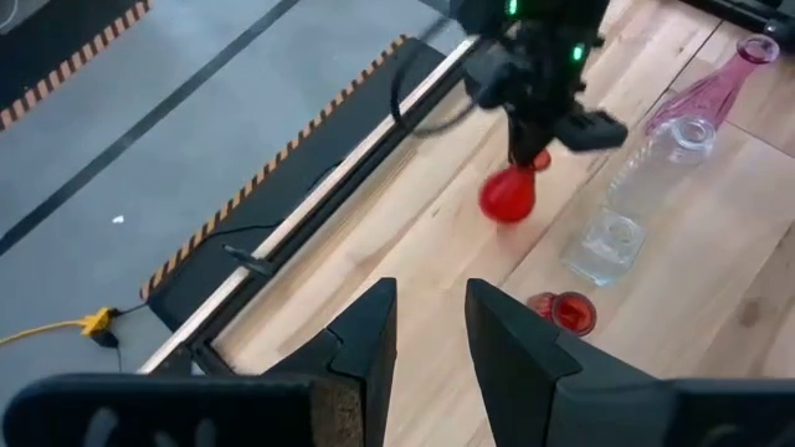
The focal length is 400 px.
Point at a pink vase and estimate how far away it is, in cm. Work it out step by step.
Location: (708, 98)
Edge pixels: (703, 78), (730, 111)
Size in pixels = √((730 − 703)² + (111 − 78)²) = 43 px
True size ≈ 4.5 cm
Depth = focal length × true size ÷ size in pixels = 400 × 4.5 ÷ 43 = 41.9 cm
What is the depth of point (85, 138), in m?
1.737
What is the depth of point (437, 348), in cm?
47.7
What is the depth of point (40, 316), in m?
1.456
